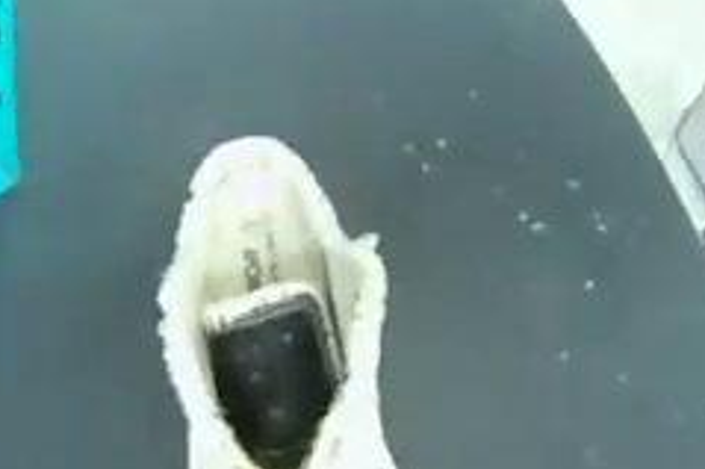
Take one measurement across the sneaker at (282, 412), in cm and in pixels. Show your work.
Actual size ≈ 7.1 cm
Edge pixels: (190, 429), (376, 395)
Size in pixels = √((376 - 190)² + (429 - 395)²) = 189 px
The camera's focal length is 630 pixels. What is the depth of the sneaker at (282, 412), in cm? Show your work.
Distance from the camera = focal length · actual size / size in pixels = 630 · 7.1 / 189 = 23.7 cm
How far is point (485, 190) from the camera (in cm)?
34.6
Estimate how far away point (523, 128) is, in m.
0.356
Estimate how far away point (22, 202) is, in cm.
37.6
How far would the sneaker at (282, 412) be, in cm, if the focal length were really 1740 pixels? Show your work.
Distance from the camera = focal length · actual size / size in pixels = 1740 · 7.1 / 189 = 65.4 cm
